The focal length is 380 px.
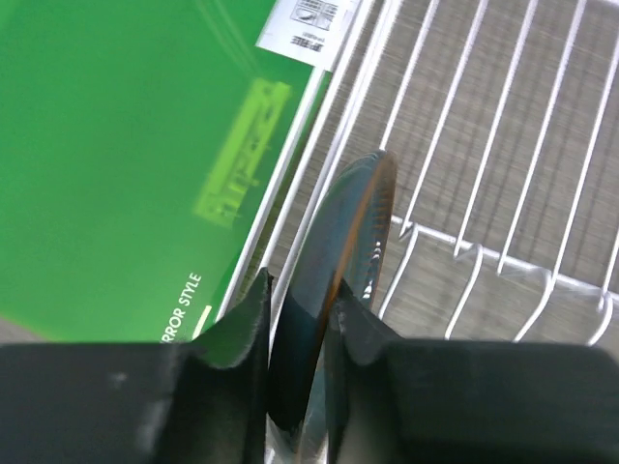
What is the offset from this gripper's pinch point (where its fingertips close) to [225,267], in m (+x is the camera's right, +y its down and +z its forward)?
(-0.049, 0.002, 0.084)

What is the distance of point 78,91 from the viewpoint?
0.249m

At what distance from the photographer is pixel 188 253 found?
0.235 metres

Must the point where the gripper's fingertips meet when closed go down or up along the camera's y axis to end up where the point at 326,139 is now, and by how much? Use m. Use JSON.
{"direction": "up", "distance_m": 0.079}

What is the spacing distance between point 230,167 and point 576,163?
0.226m

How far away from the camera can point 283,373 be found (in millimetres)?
105

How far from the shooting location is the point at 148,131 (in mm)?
245

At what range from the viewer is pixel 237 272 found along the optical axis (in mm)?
234

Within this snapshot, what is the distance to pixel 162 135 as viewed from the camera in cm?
24.5

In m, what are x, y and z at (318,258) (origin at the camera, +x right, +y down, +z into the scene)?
(0.002, 0.007, 0.109)

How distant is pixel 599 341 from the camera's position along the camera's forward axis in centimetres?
23.4

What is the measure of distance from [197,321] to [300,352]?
144 millimetres

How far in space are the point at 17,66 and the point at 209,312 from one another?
8.28 inches

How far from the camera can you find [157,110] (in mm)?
247

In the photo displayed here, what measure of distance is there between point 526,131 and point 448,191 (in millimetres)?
68

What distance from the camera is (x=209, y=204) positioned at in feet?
0.783

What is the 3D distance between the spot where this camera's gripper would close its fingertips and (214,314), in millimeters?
103

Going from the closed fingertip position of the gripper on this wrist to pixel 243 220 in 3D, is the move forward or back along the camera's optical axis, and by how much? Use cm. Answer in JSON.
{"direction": "forward", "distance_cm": 8.7}

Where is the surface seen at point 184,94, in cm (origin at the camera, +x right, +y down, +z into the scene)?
(-8.3, -9.2, 24.8)

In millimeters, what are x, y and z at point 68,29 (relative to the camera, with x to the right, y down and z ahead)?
(-164, -139, 255)

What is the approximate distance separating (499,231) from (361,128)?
111mm

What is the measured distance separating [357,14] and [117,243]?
0.711ft
